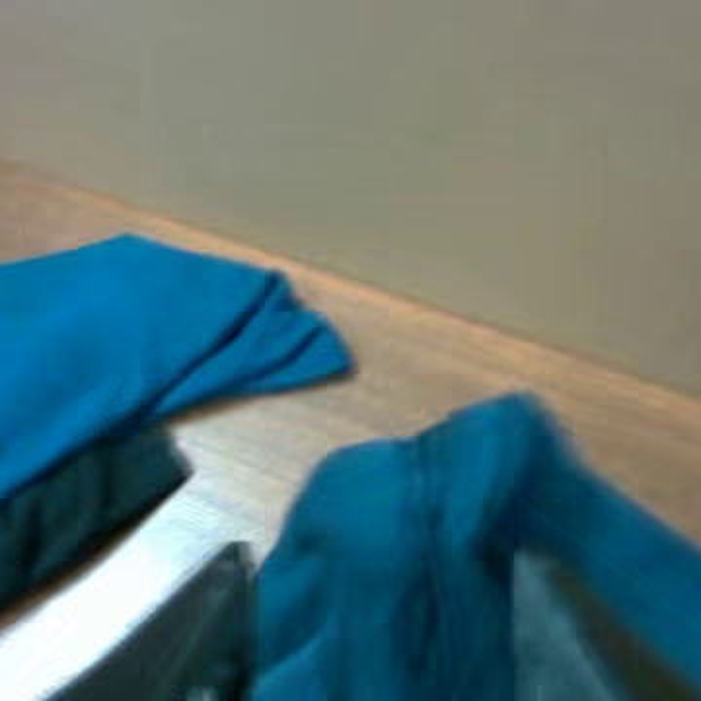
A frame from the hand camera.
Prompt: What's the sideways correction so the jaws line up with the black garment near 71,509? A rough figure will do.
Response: Left: 15 centimeters

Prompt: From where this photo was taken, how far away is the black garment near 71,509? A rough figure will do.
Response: 30 centimeters

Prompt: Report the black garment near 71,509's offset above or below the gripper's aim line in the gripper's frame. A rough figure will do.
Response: Down: 13 centimeters

